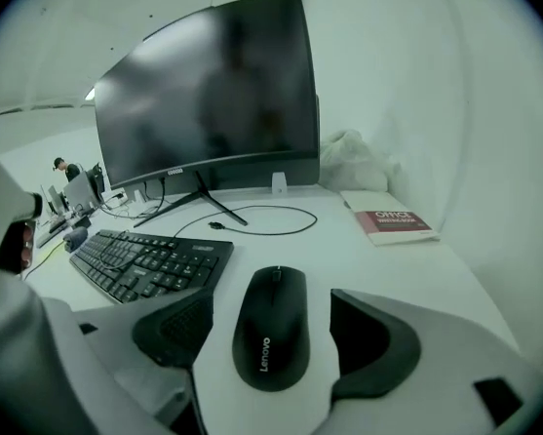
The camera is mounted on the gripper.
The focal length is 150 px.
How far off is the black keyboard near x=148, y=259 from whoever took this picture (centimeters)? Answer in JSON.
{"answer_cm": 16.9}
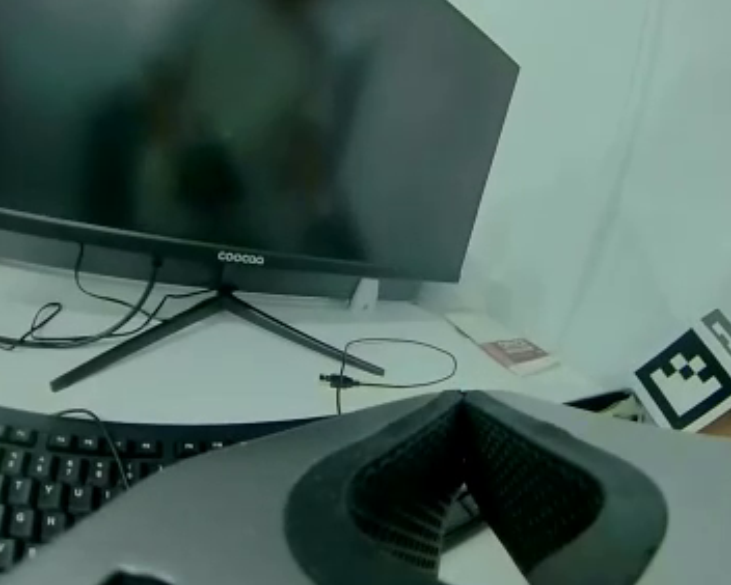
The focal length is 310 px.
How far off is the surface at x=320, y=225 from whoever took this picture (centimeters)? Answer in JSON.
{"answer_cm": 33.3}
